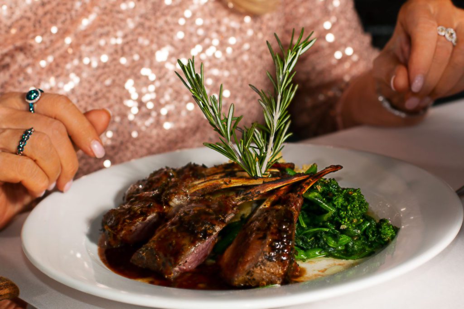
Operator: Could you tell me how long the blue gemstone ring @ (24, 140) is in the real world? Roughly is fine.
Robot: My estimate is 2 centimeters.
